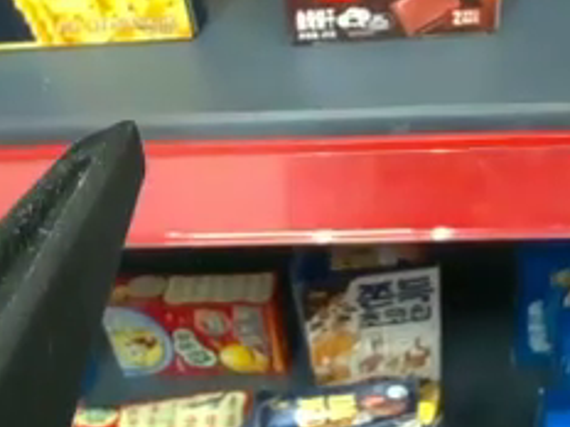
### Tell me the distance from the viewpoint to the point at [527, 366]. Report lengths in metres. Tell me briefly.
Along the camera's viewing axis, the point at [527, 366] is 0.648 m out.

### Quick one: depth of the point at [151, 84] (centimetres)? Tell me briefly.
The distance between the lens and the point at [151, 84] is 32.7 cm.

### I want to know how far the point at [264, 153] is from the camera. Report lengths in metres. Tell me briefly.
From where the picture was taken, the point at [264, 153] is about 0.300 m away.

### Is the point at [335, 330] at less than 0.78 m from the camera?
Yes.

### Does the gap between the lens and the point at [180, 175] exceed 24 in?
No.

